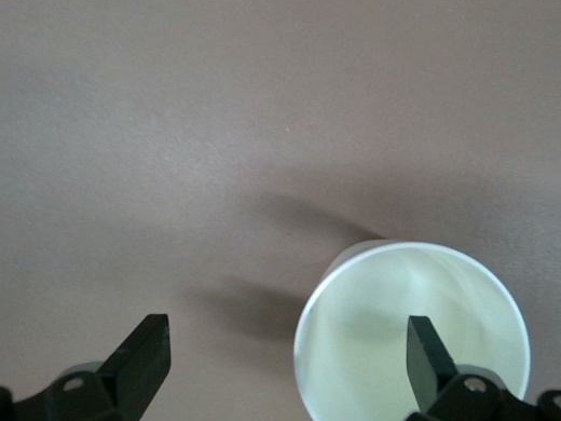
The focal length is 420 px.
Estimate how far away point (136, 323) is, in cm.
21.9
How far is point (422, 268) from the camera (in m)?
0.213
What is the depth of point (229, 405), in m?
0.219
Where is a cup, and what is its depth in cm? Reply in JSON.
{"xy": [355, 377], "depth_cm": 19.8}
